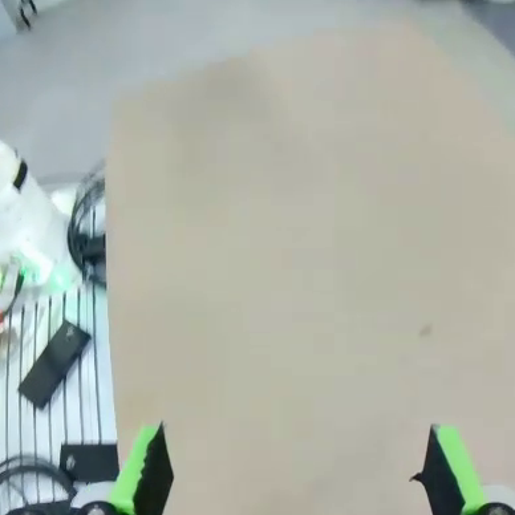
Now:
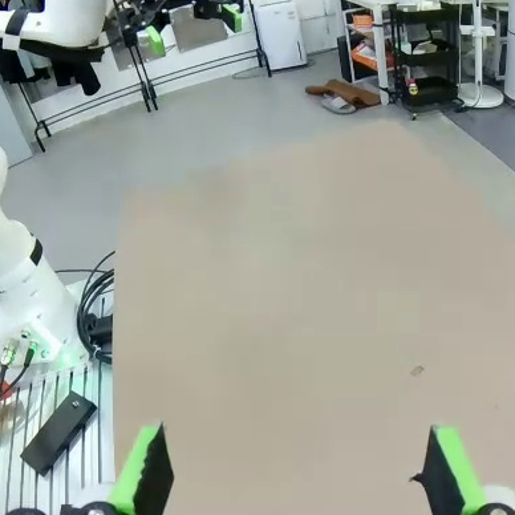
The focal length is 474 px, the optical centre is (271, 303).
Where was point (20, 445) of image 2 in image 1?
[16, 377]
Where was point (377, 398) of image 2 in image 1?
[385, 363]
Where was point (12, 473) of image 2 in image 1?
[10, 406]
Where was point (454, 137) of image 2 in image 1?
[469, 30]
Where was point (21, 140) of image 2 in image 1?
[5, 16]
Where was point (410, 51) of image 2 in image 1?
out of view
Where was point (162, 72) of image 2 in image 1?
out of view
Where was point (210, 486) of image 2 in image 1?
[213, 449]
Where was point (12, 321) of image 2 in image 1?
[0, 245]
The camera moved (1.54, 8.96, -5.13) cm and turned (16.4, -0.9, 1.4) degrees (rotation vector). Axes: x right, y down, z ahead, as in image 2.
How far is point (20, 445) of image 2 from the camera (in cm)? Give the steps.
Match in image 1: (16, 377)
Lens distortion: too large to triangulate
Depth by eye ≈ 70.9 cm
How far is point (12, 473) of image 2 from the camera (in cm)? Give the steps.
Match in image 1: (10, 406)
Lens distortion: too large to triangulate
Depth by eye ≈ 67.2 cm
